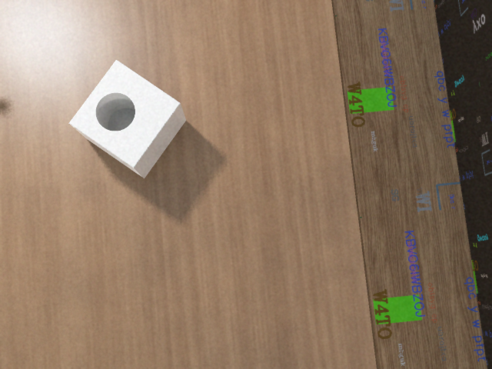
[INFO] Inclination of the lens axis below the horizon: 82°
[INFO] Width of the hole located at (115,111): 3.1 centimeters
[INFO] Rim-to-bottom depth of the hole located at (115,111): 4.7 centimeters
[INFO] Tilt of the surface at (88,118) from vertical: 90°
